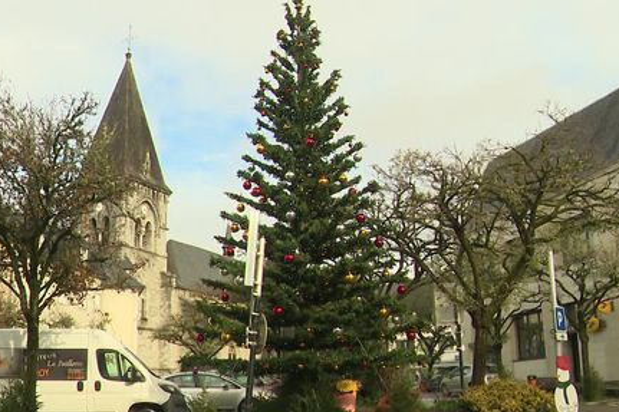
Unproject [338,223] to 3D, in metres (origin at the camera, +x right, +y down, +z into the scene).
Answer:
(0.65, 0.39, 17.24)

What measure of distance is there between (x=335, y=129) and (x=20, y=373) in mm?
9369

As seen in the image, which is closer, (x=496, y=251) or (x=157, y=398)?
(x=157, y=398)

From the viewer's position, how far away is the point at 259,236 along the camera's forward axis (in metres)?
17.5

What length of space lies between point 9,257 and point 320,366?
7.52m

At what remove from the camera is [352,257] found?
1691cm

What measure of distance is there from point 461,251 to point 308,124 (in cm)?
738

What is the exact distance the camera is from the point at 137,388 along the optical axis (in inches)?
677

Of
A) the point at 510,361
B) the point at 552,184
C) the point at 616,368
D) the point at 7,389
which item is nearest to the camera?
the point at 7,389

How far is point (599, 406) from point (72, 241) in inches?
717

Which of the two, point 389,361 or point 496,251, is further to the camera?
point 496,251

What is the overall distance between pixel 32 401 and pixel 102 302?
185 ft

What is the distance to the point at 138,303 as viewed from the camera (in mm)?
76386

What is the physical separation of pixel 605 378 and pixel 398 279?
22634 millimetres

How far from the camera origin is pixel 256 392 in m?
20.4

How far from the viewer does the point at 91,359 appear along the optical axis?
17299 mm

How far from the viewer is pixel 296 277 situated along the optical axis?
55.3 ft

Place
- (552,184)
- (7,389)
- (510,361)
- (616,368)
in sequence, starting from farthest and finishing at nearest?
(510,361)
(616,368)
(552,184)
(7,389)

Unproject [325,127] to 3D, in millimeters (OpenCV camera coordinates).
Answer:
(371, -1877, 18063)

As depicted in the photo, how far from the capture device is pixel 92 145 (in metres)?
16.8

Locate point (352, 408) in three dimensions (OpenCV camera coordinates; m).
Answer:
(0.96, 4.52, 16.87)

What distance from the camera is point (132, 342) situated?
74.1 m

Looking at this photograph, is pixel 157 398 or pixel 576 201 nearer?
pixel 157 398
